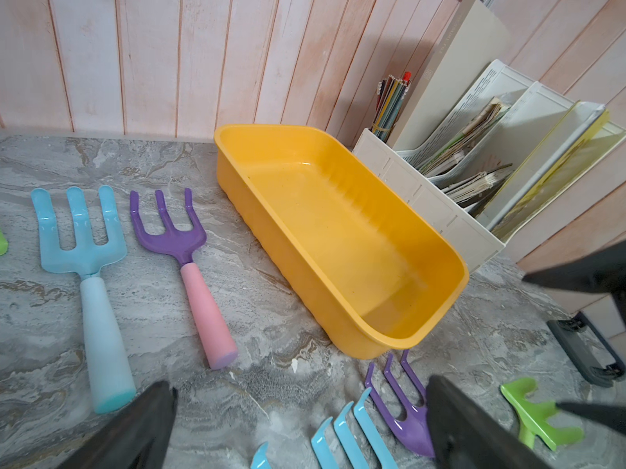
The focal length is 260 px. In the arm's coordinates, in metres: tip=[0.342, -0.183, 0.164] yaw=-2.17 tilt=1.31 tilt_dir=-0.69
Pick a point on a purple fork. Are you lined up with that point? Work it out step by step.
Purple fork: at (176, 243)
Spot straight below the gripper: (229, 467)
Offset right in the picture ~ -0.095 m
Offset up in the picture ~ 0.177 m
Picture right, in the arm's axes = (cos(yaw), sin(yaw)) = (cos(-2.17), sin(-2.17)) = (-0.564, -0.826)
Picture up, in the arm's axes = (-sin(yaw), cos(yaw)) = (0.826, -0.564)
Move = offset right * picture right + offset up * picture up = -0.095 * (-0.564, -0.826) + 0.177 * (0.826, -0.564) = (0.200, -0.021) m
Goal = tip + move = (0.342, -0.183) + (0.200, -0.021) = (0.542, -0.204) m
Distance to move = sqrt(0.200**2 + (-0.021)**2) = 0.201 m
Lined up (within 0.02 m)? 0.201 >= 0.02, so no
